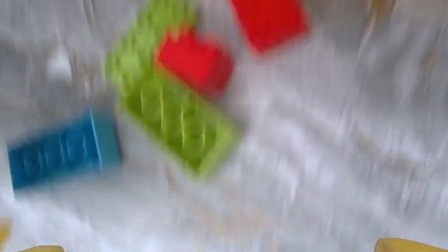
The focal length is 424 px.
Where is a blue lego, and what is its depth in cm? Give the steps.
Location: (64, 148)
Endpoints: (8, 160), (118, 135)
Size in the image = sqrt((118 - 8)^2 + (160 - 135)^2) = 113 px
Actual size: about 6.8 cm
Depth = focal length * actual size / size in the image = 424 * 6.8 / 113 = 25.5 cm
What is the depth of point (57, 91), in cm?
27.6
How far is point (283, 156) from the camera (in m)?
0.219
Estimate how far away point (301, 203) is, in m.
0.212
